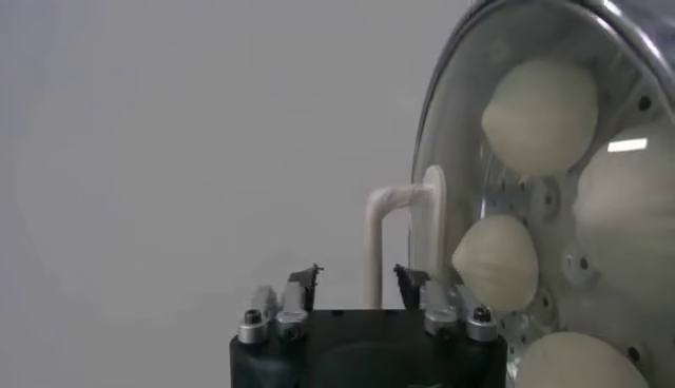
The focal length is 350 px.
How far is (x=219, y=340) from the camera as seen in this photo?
0.486 m

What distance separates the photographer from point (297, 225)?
0.503 m

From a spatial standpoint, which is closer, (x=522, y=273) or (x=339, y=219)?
(x=522, y=273)

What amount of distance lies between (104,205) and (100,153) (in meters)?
0.073

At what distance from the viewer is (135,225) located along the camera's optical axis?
19.05 inches

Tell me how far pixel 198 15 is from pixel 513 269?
0.532 m

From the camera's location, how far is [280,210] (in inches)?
19.76

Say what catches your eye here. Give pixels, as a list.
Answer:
- cream-white handle (374, 237)

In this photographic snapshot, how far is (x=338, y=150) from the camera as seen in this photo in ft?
1.682

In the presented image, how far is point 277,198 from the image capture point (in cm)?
50.3

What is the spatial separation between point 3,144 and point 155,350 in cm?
35.0

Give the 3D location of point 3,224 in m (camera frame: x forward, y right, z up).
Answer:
(0.466, -0.455, -0.039)

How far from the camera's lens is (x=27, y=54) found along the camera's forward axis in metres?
0.483

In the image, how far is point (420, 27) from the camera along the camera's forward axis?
530mm

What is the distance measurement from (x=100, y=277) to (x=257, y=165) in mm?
266

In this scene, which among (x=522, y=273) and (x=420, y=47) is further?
(x=420, y=47)

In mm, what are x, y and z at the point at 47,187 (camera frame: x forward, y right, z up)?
(475, -403, 12)

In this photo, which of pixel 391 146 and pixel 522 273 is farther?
pixel 391 146
